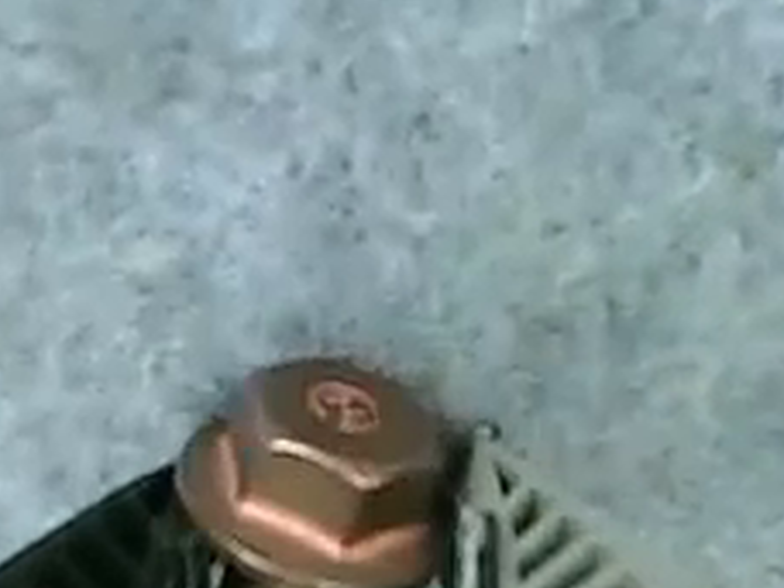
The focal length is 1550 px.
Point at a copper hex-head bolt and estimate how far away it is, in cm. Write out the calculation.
Location: (314, 479)
Edges: (200, 434), (435, 512)
Size in the image = √((435 − 200)² + (512 − 434)²) = 248 px
Actual size ≈ 1.8 cm
Distance = focal length × actual size ÷ size in the image = 1550 × 1.8 ÷ 248 = 11.2 cm
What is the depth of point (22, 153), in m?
0.107
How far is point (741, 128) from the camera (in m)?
0.111
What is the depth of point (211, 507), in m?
0.113
